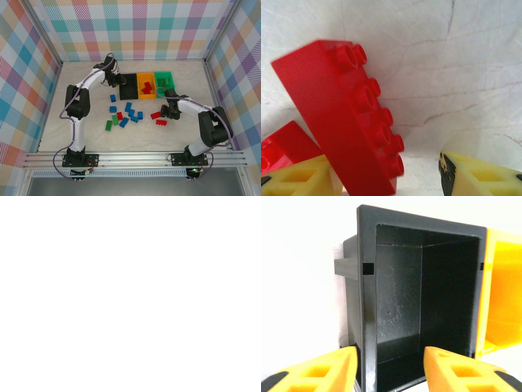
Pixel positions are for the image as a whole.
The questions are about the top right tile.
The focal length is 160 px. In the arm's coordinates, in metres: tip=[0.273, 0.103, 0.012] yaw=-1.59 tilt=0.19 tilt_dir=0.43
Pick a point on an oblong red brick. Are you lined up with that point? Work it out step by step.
Oblong red brick: at (342, 110)
Where the gripper would land: (392, 156)
Gap right in the image ~ -0.015 m
Gap up in the image ~ 0.041 m
Image right, in the arm's axes = (cos(yaw), sin(yaw)) = (cos(-1.59), sin(-1.59)) = (-0.019, -1.000)
Image up, in the arm's axes = (-sin(yaw), cos(yaw)) = (1.000, -0.019)
Move = gap right * image right + gap up * image up = -0.015 * (-0.019, -1.000) + 0.041 * (1.000, -0.019) = (0.041, 0.014) m
Target = tip + move = (0.273, 0.103) + (0.041, 0.014) = (0.314, 0.117) m
Distance to move = sqrt(0.041**2 + 0.014**2) = 0.043 m
Lined up (within 0.02 m)? 0.043 >= 0.02, so no
